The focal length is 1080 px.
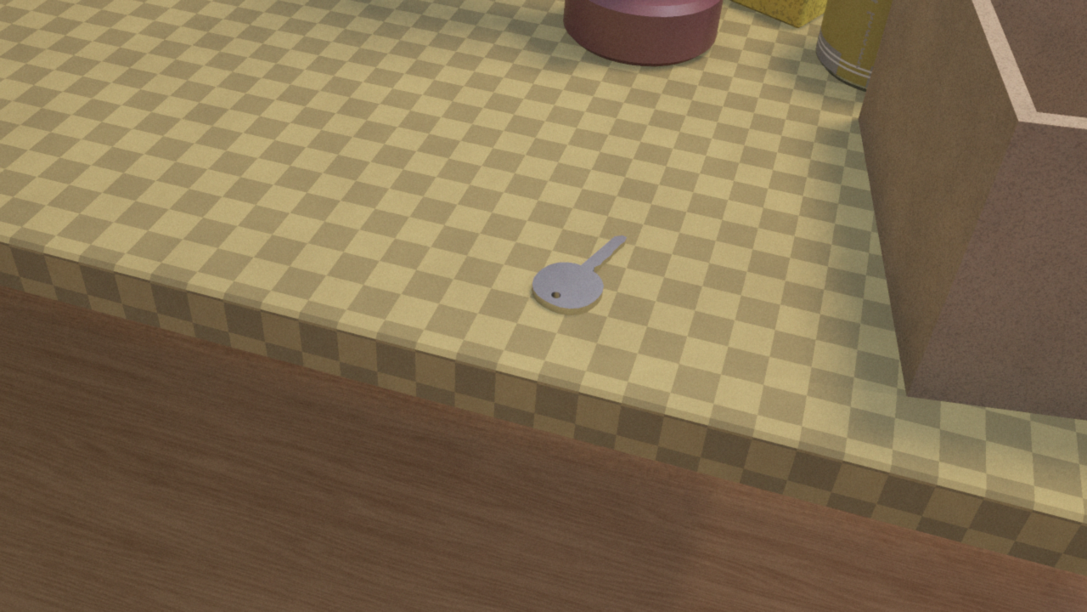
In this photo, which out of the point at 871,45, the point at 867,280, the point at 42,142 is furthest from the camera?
the point at 871,45

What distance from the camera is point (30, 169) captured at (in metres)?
0.480

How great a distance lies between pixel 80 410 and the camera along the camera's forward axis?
142.1 centimetres

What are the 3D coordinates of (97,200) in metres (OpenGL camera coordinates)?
(-0.192, 0.046, -0.466)

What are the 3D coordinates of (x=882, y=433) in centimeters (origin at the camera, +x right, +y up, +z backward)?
(12.3, -4.6, -39.1)

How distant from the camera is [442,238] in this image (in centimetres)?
46.1

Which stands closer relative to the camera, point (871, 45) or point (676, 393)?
point (676, 393)

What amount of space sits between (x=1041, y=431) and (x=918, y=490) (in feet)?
0.184

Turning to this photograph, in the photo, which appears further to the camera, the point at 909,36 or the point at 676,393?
the point at 909,36

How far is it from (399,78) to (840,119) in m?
0.227

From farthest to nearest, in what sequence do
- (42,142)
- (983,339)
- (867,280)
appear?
1. (42,142)
2. (867,280)
3. (983,339)

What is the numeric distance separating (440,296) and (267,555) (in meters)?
0.933

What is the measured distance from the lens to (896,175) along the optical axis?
46.4cm

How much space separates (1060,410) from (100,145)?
0.421m

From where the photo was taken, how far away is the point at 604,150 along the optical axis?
52.0 centimetres

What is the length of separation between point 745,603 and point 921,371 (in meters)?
0.928

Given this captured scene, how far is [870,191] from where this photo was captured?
0.507m

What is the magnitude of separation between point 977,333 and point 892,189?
0.104 meters

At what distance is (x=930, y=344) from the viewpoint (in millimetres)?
388

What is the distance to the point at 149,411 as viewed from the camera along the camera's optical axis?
4.682 feet

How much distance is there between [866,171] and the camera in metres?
0.520

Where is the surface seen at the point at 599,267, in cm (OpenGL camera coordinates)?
(2.3, 1.6, -45.0)
